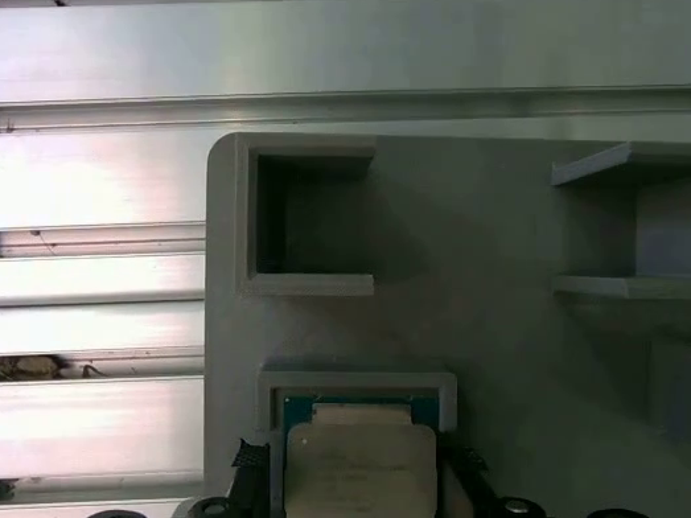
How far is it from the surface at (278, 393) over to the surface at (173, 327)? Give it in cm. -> 4.2
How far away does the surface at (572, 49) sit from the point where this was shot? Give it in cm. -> 17.1
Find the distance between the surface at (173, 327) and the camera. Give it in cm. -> 16.5
